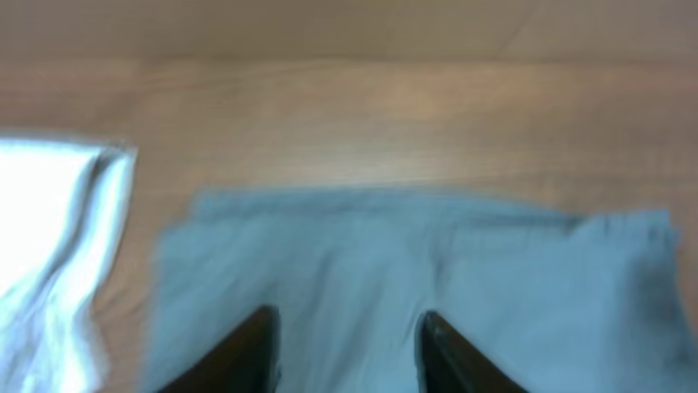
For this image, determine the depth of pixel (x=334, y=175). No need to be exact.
38 cm

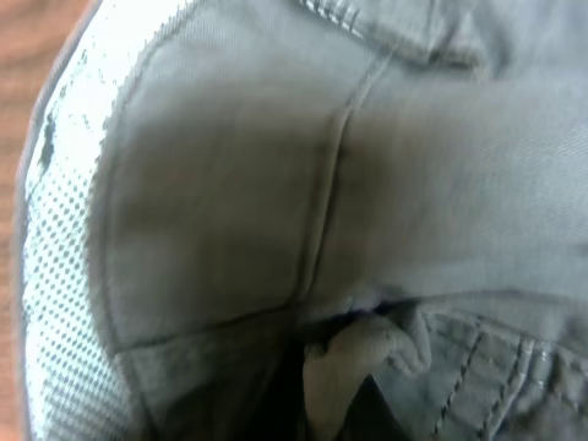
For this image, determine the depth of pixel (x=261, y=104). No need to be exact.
11 cm

